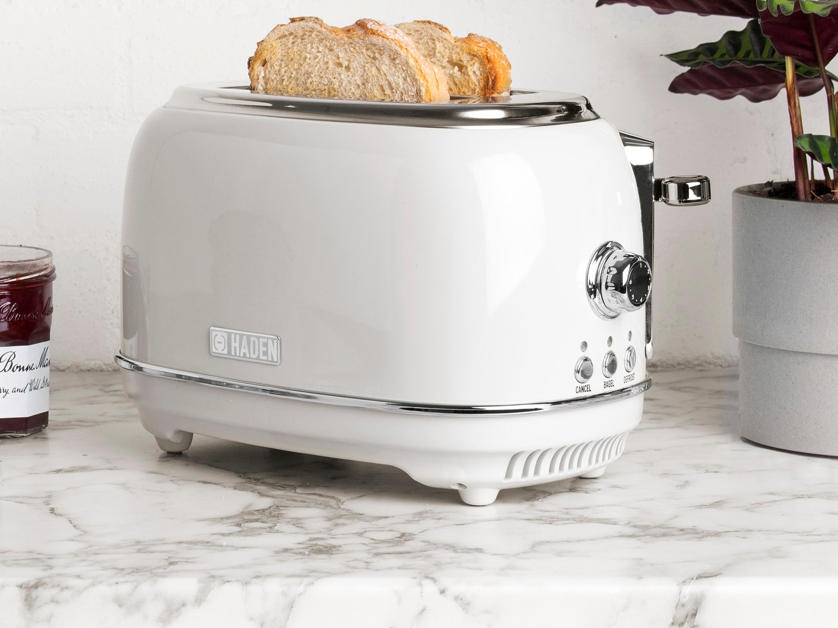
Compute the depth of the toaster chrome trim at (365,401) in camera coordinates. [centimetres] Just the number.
92.3
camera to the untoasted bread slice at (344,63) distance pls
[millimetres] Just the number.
991
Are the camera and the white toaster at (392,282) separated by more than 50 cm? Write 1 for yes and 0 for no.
1
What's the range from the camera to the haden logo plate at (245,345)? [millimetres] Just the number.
952
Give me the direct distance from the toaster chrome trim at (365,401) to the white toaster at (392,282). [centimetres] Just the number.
5.8
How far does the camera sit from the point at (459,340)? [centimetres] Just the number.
90.9
